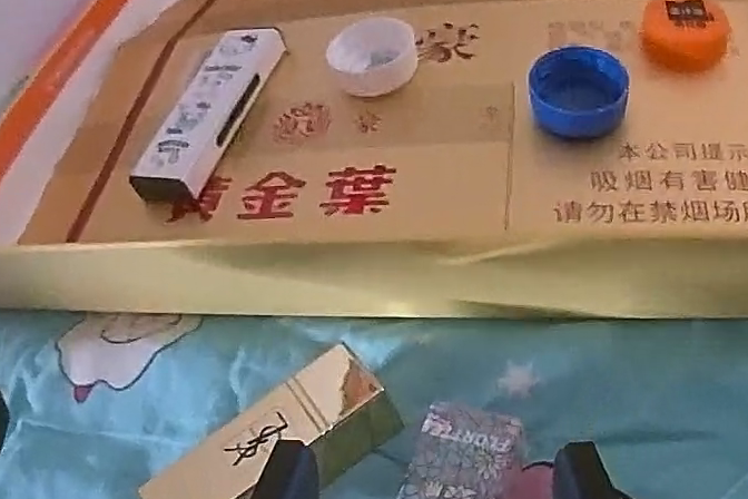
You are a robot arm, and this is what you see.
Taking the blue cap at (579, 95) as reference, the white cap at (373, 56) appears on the left side in the photo.
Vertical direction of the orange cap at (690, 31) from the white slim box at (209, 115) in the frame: up
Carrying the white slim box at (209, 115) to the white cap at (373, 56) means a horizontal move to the right in the frame.
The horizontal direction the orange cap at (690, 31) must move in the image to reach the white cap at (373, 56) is left.
